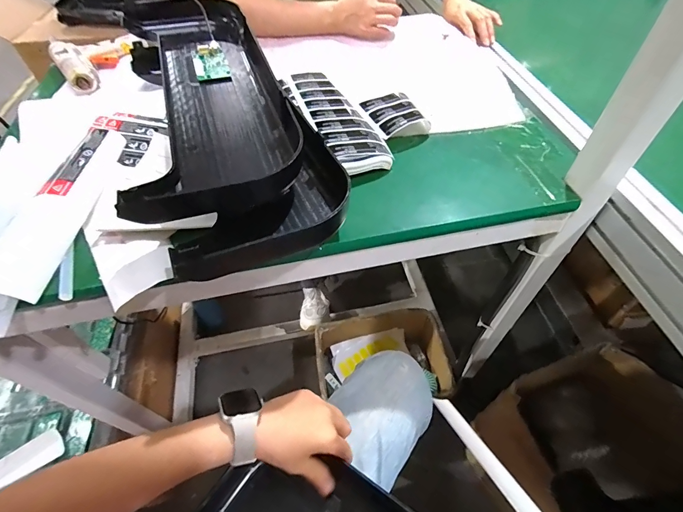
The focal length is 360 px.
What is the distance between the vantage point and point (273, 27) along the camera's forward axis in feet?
2.394

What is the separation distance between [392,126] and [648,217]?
0.320m

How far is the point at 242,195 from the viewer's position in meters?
0.351

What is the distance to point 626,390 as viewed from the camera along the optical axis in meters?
0.817

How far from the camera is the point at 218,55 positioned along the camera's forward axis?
1.824 ft

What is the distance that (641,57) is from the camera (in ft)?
1.066

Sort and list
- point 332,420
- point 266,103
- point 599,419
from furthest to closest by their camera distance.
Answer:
point 599,419 > point 266,103 > point 332,420

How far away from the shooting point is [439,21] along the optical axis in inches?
27.53

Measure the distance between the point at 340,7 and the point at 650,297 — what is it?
2.227ft

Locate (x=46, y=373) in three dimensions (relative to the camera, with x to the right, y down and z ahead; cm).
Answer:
(-41.2, 16.4, 50.0)

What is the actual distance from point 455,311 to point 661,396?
528 millimetres

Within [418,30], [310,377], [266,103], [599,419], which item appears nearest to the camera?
[266,103]

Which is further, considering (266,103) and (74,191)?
(266,103)

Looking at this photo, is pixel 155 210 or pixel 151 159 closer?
pixel 155 210

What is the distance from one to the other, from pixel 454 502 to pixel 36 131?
1.148 metres

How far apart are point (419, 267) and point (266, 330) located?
570 millimetres

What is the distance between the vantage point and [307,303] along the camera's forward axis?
109.5 cm

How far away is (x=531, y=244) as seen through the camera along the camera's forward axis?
0.508m

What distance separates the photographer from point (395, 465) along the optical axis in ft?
1.557

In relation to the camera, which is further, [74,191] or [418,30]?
[418,30]

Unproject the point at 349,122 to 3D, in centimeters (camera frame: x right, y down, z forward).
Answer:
(1.1, -18.3, 49.0)

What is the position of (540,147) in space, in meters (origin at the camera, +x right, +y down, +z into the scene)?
(0.268, -0.147, 0.483)

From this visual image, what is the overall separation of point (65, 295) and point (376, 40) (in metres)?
0.666
